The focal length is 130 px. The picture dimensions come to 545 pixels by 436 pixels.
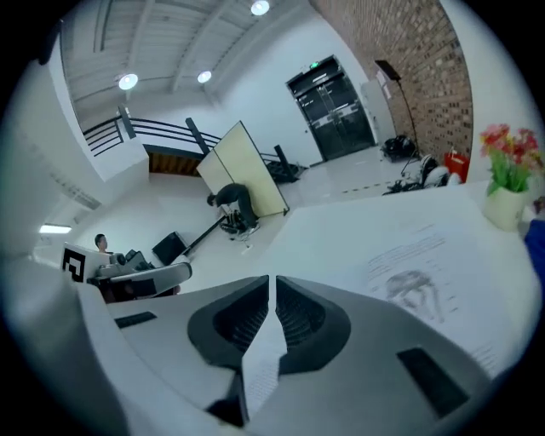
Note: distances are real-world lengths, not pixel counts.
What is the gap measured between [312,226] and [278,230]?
169.9cm

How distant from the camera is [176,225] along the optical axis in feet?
11.149

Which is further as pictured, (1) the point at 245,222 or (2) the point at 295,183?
(2) the point at 295,183

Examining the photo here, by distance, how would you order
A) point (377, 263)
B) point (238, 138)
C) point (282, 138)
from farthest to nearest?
point (282, 138) > point (238, 138) > point (377, 263)

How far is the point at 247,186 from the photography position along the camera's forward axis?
8.368 ft

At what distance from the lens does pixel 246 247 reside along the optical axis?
7.028 ft

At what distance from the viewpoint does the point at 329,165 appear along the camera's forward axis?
3913mm

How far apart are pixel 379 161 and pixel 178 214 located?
564.4cm

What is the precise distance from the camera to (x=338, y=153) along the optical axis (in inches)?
162.57

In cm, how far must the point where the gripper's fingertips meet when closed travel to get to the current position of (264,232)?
217.3

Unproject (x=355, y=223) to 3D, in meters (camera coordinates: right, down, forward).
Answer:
(0.221, 0.022, 0.309)

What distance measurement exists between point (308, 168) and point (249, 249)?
423.7 centimetres

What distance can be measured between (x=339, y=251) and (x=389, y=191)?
1877mm

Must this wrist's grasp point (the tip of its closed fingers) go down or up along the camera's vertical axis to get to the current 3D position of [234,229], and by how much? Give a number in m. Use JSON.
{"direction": "down", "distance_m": 0.259}

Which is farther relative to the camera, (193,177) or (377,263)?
(193,177)

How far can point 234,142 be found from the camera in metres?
2.072

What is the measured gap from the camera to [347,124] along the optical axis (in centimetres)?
340.8

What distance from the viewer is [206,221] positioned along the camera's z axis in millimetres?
4145

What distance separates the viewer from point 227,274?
1.730 metres

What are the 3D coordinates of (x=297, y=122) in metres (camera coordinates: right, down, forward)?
(0.907, -3.428, 4.075)

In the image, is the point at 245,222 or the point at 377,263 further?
the point at 245,222

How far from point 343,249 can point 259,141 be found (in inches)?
232.97

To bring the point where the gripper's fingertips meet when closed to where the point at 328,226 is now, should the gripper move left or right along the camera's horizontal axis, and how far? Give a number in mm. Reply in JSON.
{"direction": "right", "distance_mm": 171}

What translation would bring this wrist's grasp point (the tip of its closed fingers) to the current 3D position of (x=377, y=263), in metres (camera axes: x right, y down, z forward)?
(0.203, 0.037, 0.086)

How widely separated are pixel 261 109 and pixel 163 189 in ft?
15.084

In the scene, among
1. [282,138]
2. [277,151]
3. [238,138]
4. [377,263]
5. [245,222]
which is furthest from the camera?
[282,138]

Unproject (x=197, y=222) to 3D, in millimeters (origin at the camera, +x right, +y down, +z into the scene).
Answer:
(-2518, 244, 3904)
